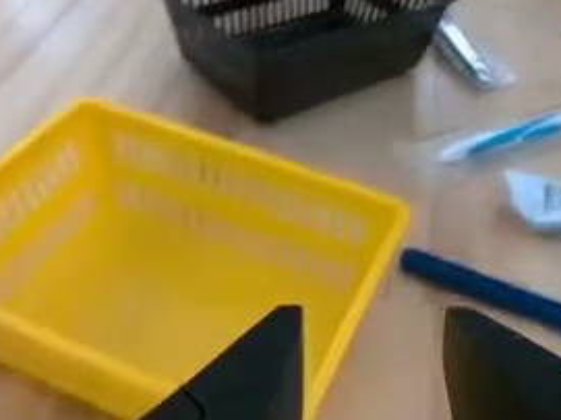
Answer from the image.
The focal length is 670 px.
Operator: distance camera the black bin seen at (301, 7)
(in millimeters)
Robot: Depth: 466 mm.
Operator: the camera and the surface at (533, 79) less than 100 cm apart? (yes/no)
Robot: yes
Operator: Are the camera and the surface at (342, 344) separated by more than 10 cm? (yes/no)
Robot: yes
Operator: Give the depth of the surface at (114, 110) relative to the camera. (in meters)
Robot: The surface at (114, 110) sits about 0.303 m away.
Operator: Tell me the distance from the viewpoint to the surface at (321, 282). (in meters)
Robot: Somewhere near 0.292 m.
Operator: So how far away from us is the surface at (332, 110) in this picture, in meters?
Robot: 0.399 m or so.
